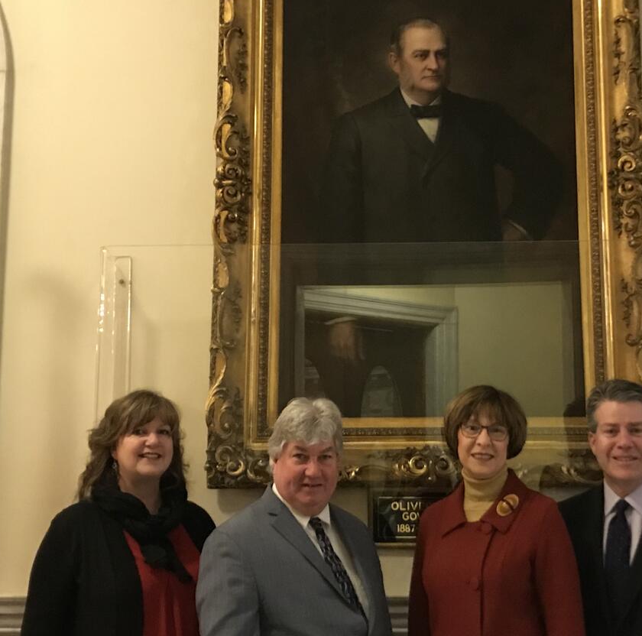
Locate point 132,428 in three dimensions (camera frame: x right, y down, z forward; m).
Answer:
(-0.56, 0.33, 2.71)

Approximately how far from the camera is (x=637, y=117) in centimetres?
343

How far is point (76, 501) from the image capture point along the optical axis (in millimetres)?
2992

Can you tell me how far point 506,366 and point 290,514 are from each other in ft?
3.92

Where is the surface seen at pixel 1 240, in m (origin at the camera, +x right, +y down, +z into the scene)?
(-1.28, -0.31, 3.71)

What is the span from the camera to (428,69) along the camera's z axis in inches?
143

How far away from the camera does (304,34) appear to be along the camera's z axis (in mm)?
3700

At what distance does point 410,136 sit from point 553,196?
613 millimetres

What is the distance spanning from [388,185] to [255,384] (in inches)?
37.0

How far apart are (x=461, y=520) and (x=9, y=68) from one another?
2.68 m

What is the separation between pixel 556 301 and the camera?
3341 millimetres

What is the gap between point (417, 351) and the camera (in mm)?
3320

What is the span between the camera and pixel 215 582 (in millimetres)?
2299

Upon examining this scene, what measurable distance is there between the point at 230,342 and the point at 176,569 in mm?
1038

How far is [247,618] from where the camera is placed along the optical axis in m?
2.25

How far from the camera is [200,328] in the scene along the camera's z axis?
138 inches

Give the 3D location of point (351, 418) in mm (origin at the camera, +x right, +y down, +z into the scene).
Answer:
(113, 374, 3331)

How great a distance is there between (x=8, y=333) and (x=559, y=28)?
252cm
